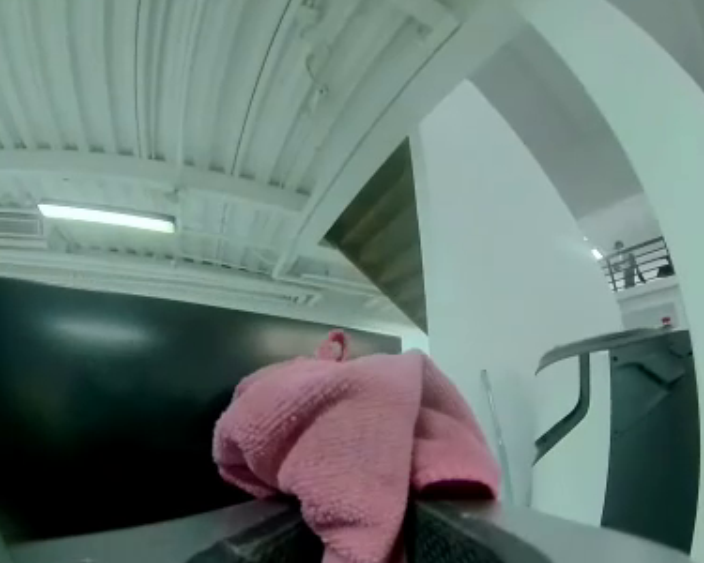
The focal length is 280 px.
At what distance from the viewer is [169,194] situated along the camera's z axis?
187.6 cm

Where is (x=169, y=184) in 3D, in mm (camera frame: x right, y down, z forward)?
(-1361, -779, 1993)

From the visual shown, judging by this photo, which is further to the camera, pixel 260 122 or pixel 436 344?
pixel 260 122

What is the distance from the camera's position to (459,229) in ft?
4.499

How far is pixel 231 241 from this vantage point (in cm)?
295.1

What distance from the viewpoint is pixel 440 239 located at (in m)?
1.265

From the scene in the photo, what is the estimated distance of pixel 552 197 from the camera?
8.323 feet

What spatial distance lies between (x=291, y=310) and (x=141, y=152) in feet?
8.171

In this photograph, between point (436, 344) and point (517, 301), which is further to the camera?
point (517, 301)

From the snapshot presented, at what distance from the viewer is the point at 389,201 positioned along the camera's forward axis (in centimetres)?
224.2

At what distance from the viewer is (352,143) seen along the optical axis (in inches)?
69.52

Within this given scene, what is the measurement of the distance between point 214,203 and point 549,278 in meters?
2.798

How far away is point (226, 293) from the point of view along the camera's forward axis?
3.411 metres

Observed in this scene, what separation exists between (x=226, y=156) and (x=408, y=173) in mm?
1339

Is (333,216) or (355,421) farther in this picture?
(333,216)

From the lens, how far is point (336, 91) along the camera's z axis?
1651 mm

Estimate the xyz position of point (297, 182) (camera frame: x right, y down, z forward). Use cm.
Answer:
(-44.9, -82.5, 238.1)

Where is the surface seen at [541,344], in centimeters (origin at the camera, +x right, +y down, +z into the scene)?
(112.6, 33.0, 145.0)

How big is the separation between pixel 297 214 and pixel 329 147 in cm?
65.8

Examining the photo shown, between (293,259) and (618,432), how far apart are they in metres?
2.883

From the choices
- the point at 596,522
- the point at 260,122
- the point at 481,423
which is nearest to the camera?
the point at 596,522

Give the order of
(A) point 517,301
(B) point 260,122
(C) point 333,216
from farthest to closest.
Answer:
1. (C) point 333,216
2. (B) point 260,122
3. (A) point 517,301

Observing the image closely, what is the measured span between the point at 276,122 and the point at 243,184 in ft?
2.030
